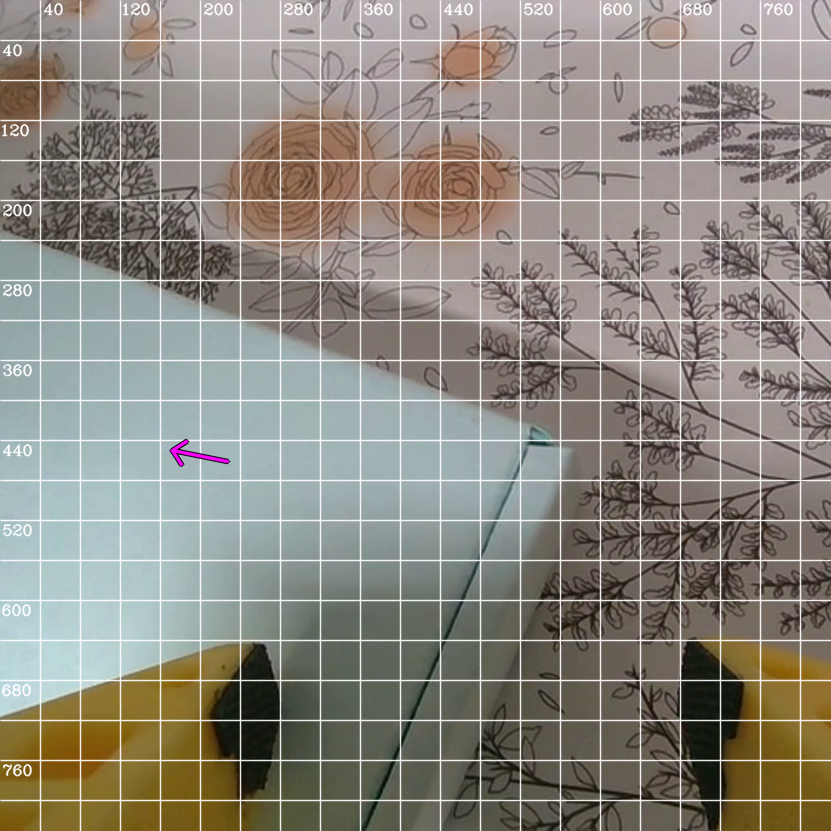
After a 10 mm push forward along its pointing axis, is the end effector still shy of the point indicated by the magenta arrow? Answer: Yep
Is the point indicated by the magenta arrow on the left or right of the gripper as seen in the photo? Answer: Left
